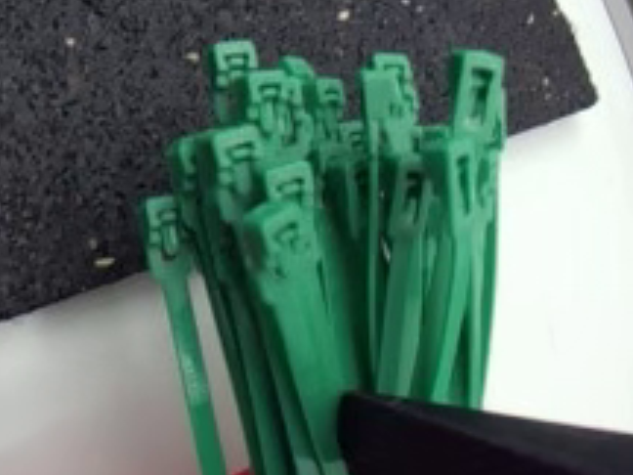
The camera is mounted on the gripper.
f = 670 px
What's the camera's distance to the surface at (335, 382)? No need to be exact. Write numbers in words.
eleven centimetres
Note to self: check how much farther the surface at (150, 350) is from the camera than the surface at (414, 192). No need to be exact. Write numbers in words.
six centimetres
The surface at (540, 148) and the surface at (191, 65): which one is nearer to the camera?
the surface at (191, 65)
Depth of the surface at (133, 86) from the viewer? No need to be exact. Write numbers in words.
eighteen centimetres
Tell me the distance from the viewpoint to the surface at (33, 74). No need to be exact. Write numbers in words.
sixteen centimetres
